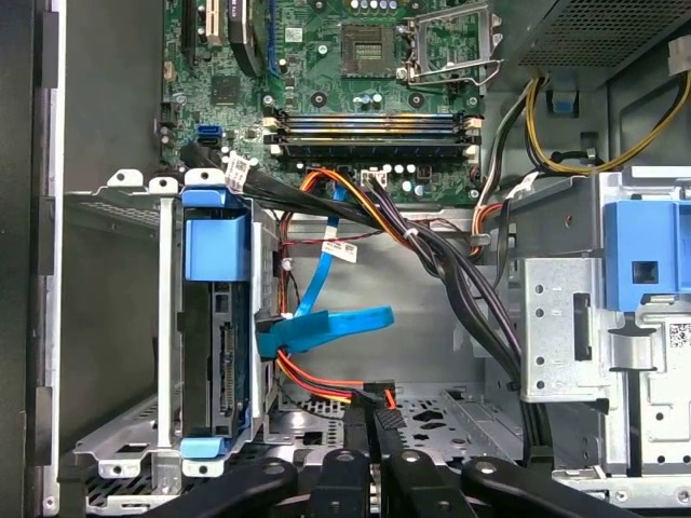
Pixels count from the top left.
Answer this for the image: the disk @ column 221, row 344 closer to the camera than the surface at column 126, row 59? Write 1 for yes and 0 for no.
1
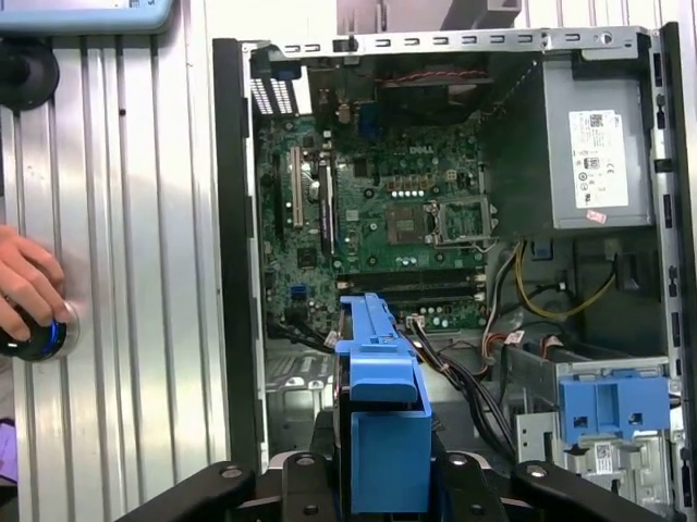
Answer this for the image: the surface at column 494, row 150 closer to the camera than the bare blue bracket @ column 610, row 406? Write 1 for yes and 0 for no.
0
